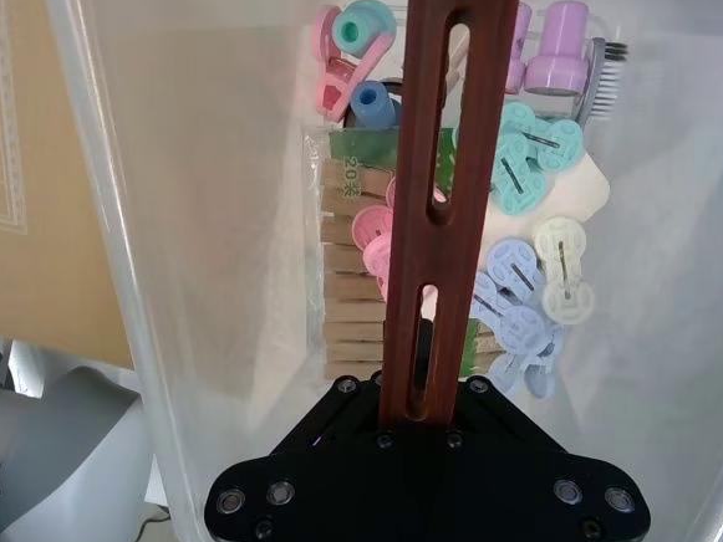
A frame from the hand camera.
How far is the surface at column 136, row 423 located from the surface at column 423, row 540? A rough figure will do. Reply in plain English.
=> Around 54 centimetres.
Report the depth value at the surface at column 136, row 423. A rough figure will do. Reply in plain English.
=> I'd say 55 centimetres.
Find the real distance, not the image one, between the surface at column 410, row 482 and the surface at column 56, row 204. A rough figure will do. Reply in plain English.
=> It's about 44 centimetres.
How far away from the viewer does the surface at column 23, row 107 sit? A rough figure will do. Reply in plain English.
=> That's 40 centimetres.
